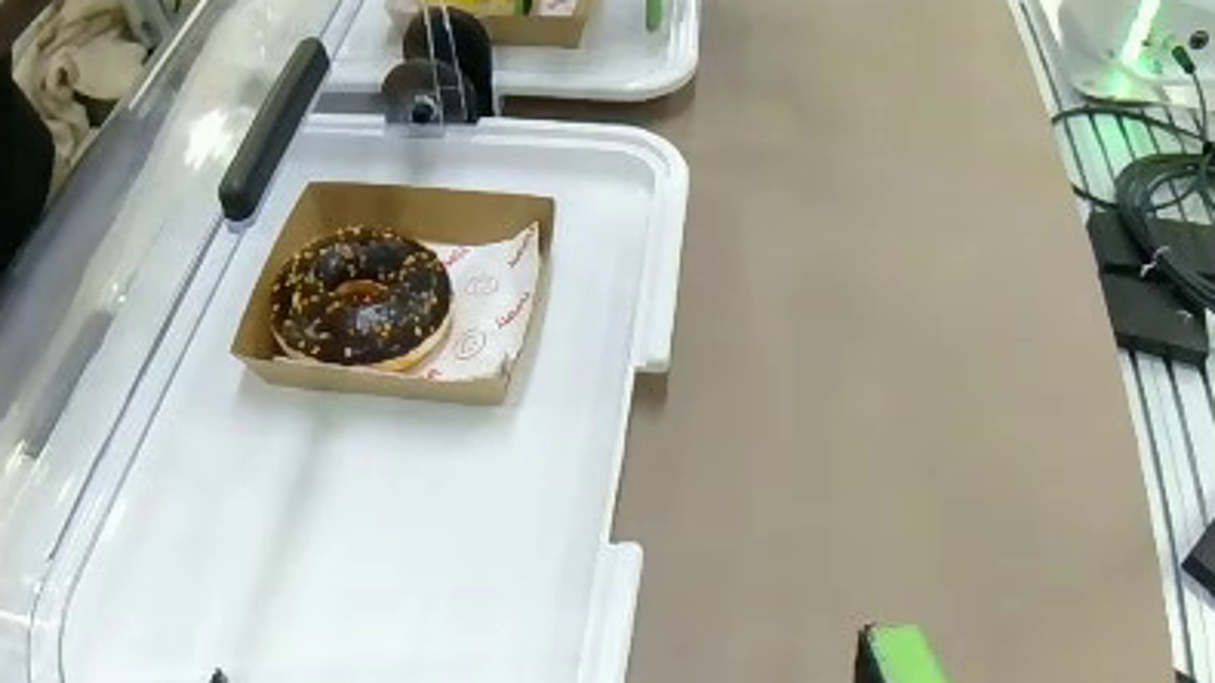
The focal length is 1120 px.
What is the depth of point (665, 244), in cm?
57.1
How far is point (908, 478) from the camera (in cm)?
49.1
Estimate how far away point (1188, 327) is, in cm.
68.8
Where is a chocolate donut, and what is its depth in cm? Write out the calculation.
Position in the image: (364, 296)
Edges: (272, 298), (450, 298)
Size in pixels = 450 - 272 = 178 px
True size ~ 9.1 cm
Distance = focal length * true size / size in pixels = 1120 * 9.1 / 178 = 57.3 cm
